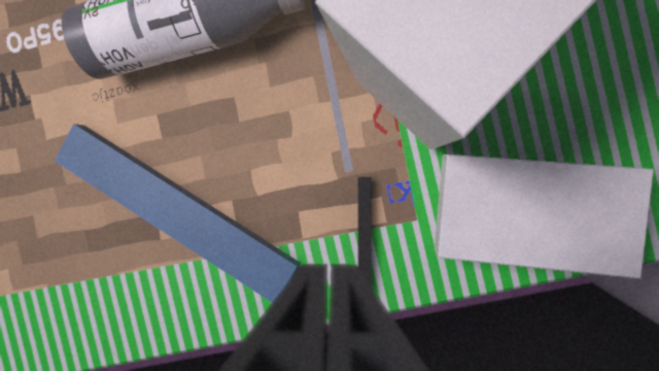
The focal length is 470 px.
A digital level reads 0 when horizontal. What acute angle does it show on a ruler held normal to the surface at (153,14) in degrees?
roughly 80 deg

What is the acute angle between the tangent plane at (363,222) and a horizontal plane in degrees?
roughly 0 deg

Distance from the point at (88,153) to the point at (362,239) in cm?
roughly 20.7 centimeters

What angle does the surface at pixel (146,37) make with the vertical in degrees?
roughly 54 deg

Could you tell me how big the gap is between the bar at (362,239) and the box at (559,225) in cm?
roughly 4.3 centimeters

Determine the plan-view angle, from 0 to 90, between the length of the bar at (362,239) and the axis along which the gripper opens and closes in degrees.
roughly 89 deg

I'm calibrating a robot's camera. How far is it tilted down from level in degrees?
roughly 81 deg

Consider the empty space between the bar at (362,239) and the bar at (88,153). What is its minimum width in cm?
roughly 4.1 centimeters

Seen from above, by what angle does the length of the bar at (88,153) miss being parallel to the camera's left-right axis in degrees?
roughly 31 deg

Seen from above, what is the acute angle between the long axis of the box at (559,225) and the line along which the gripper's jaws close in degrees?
roughly 4 deg

